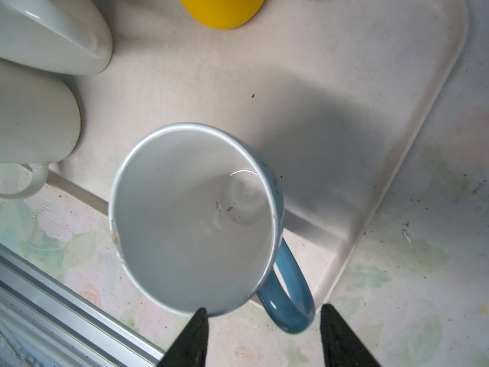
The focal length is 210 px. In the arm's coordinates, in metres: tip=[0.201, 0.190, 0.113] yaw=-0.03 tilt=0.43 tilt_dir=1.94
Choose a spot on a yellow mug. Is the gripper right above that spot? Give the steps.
Yellow mug: pixel (223, 14)
Where the gripper would land: (263, 309)
Gap right in the picture: about -0.045 m
Gap up in the picture: about 0.174 m
Picture right, in the arm's axes = (cos(yaw), sin(yaw)) = (cos(-0.03), sin(-0.03)) = (1.000, -0.030)
Picture up, in the arm's axes = (-sin(yaw), cos(yaw)) = (0.030, 1.000)
Move = gap right * picture right + gap up * picture up = -0.045 * (1.000, -0.030) + 0.174 * (0.030, 1.000) = (-0.040, 0.175) m
New position = tip + move = (0.201, 0.190) + (-0.040, 0.175) = (0.161, 0.365) m
Distance to move = sqrt((-0.040)^2 + 0.175^2) = 0.180 m
Lined up (within 0.02 m)? 0.180 >= 0.02, so no
